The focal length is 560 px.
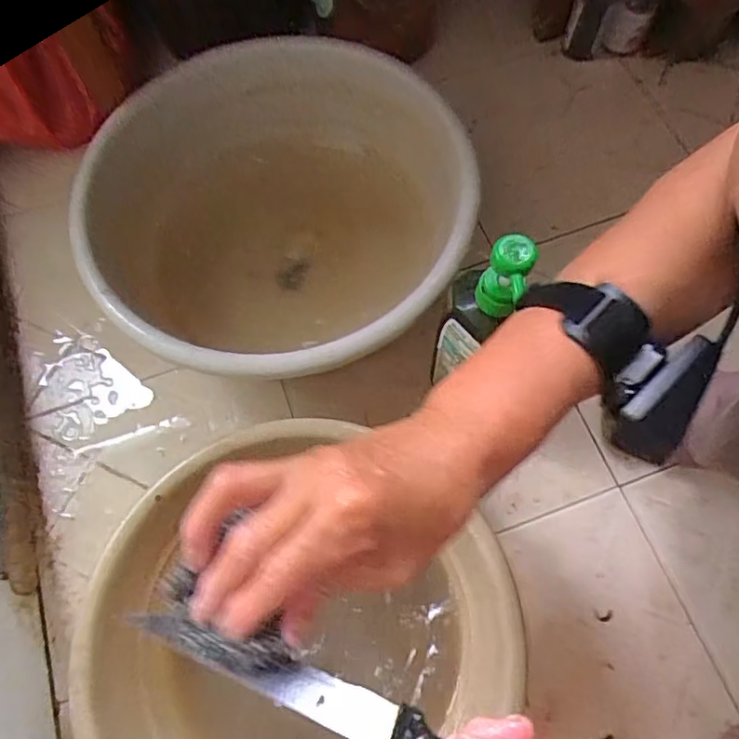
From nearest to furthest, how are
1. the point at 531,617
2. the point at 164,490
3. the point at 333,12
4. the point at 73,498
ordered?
1. the point at 164,490
2. the point at 531,617
3. the point at 73,498
4. the point at 333,12

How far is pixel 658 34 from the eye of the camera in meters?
0.740

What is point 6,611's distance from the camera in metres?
0.510

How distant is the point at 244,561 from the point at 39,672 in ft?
1.418

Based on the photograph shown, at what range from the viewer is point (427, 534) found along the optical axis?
0.244m

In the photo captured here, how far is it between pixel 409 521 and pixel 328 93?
55.3 cm

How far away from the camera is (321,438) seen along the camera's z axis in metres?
0.494

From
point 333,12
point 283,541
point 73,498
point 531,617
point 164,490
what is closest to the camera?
point 283,541

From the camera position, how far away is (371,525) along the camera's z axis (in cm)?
22.3

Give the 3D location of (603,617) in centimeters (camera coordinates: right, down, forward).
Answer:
(22.4, 23.8, 53.4)

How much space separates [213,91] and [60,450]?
43.6cm

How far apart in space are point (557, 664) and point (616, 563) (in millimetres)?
113

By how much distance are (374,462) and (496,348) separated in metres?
0.097

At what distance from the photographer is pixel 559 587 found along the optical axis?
543 mm

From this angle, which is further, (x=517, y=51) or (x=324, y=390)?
(x=517, y=51)

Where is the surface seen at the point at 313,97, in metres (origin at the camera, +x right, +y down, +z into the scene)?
(-0.065, -0.315, 0.645)

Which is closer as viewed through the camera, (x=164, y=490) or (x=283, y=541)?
(x=283, y=541)

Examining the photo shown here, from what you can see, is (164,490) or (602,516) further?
(602,516)

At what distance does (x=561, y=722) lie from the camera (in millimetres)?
504

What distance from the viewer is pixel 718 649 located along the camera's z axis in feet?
1.712

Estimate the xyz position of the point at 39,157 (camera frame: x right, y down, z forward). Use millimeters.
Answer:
(-433, -278, 731)

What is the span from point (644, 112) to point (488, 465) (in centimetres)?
71.6

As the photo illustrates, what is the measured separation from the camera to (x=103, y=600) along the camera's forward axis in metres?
0.450
